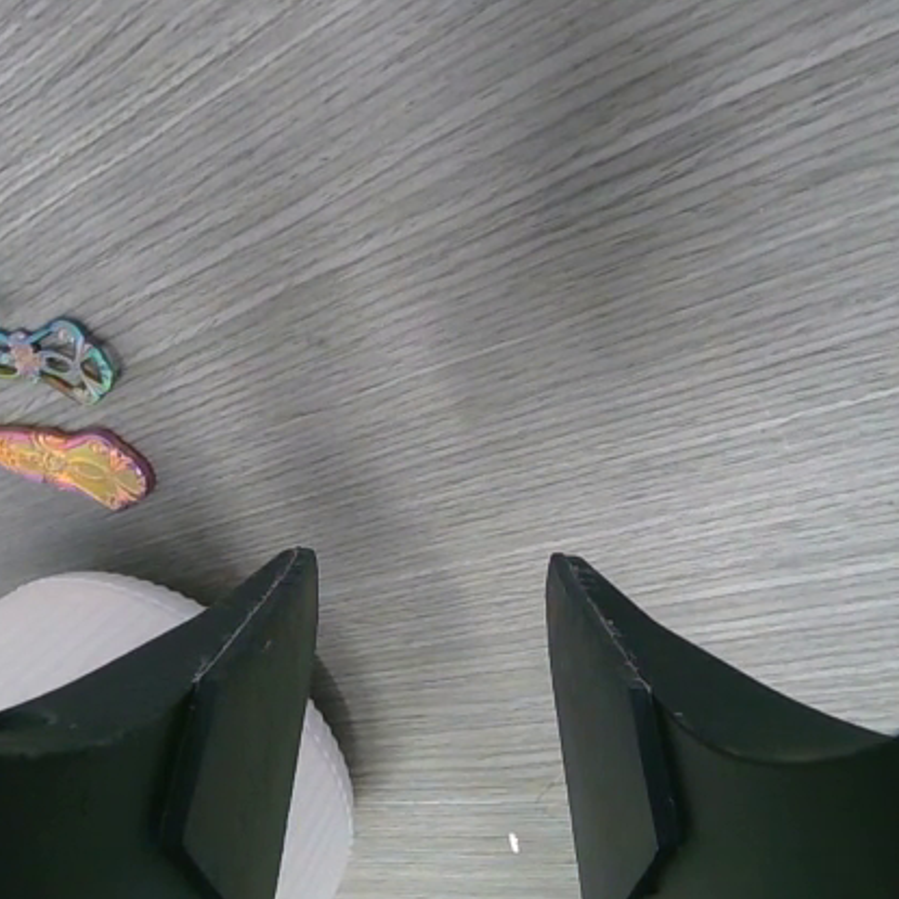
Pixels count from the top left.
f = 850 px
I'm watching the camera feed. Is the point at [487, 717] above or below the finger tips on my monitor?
The point at [487, 717] appears below the finger tips in the image.

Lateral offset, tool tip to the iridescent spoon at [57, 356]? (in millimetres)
108 millimetres to the left to line up with the iridescent spoon at [57, 356].

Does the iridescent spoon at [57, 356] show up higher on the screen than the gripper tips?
Yes.

